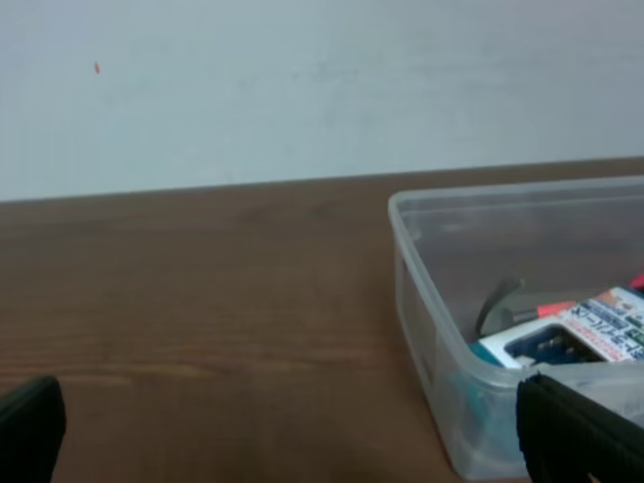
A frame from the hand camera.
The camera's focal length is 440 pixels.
> whether the spot at (x=558, y=19) is farther from the viewer than the spot at (x=495, y=298)
Write 1 for yes and 0 for no.
1
> Work out how far the spot at (x=400, y=125) is from the camera's viewpoint. Answer in metres. Reply in plain English.
Close to 0.581 m.
> Which of the spot at (x=391, y=357) and the spot at (x=576, y=61) is at the greater distance from the camera? Reply in plain English.
The spot at (x=576, y=61) is further away.
> Find the depth of the spot at (x=455, y=263). Answer in metres. Reply in plain English.
The depth is 0.367 m.
> From the spot at (x=558, y=19), how far is the spot at (x=455, y=263) (metres)? Reply in plain English.
My estimate is 0.375 m.
> Estimate the camera's range to the spot at (x=540, y=317). Answer in metres. Reply in plain English.
Estimated at 0.305 m.
> The spot at (x=576, y=61) to the spot at (x=540, y=317), how far (metres)? Reply in plain English.
I get 0.417 m.
> Q: distance between the spot at (x=495, y=298) and the spot at (x=391, y=357) (metres)? Reply in plain English.
Roughly 0.086 m in a straight line.
